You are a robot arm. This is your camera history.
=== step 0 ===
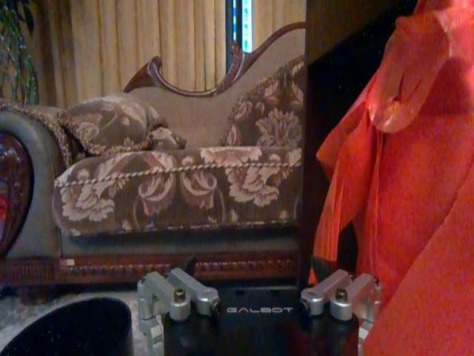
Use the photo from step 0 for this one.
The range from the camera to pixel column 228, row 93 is 5.9ft.
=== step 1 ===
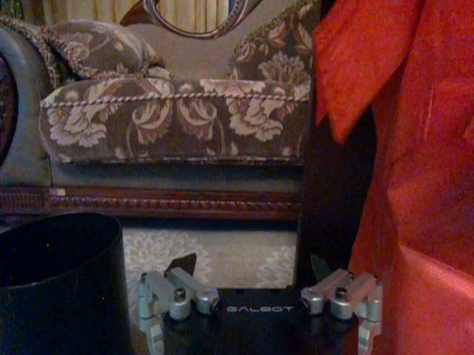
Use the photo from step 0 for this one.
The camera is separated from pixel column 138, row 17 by 7.2ft.
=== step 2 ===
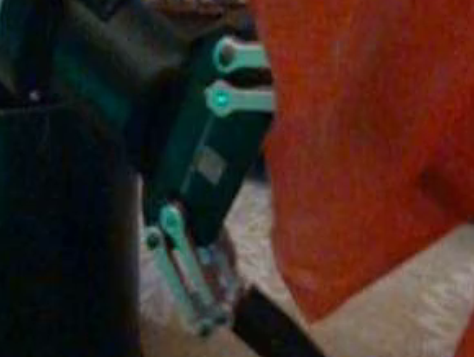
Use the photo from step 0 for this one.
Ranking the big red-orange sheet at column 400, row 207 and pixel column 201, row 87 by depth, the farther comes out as pixel column 201, row 87.
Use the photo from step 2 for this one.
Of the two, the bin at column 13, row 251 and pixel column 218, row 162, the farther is the bin at column 13, row 251.
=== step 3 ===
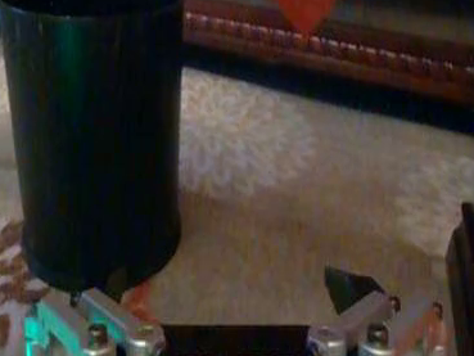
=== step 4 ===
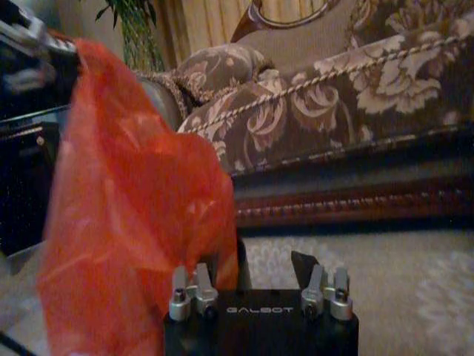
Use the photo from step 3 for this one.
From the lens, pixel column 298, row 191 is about 2.4ft away.
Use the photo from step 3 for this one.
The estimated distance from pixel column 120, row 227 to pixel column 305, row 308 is 0.8ft.
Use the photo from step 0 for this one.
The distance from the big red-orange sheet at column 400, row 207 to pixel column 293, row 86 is 4.7ft.
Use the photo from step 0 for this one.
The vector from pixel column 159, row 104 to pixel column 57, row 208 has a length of 3.3ft.
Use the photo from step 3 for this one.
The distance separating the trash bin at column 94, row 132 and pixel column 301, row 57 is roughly 2.0ft.
